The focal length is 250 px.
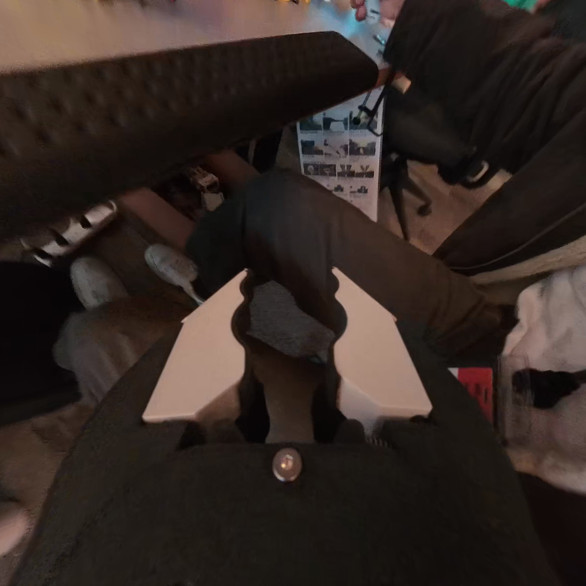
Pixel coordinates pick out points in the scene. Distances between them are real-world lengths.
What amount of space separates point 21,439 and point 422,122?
153.4 cm

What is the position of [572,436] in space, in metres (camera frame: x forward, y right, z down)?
(0.227, 0.259, 0.133)

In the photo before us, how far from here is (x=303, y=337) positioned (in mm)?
914

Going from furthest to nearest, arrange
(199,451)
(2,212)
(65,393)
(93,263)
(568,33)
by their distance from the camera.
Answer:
(568,33), (93,263), (65,393), (2,212), (199,451)

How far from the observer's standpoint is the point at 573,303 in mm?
289

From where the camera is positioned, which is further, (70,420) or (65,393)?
(70,420)

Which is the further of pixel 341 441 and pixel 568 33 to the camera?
pixel 568 33

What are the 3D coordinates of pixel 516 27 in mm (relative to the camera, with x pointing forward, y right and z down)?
(334, 304, -361)

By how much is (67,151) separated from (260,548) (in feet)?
0.71

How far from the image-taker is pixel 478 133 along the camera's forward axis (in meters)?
0.41

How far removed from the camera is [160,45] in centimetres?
25.8

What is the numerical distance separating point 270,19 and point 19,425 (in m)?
0.99

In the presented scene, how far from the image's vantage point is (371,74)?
361mm

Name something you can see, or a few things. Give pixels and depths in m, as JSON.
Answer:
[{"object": "printed sheet", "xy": [341, 158], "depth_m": 0.831}]

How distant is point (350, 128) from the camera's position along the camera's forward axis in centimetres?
75.0

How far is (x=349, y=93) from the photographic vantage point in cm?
33.9

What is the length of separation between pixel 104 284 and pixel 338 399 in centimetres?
83.7

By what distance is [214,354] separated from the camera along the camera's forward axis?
0.08 metres
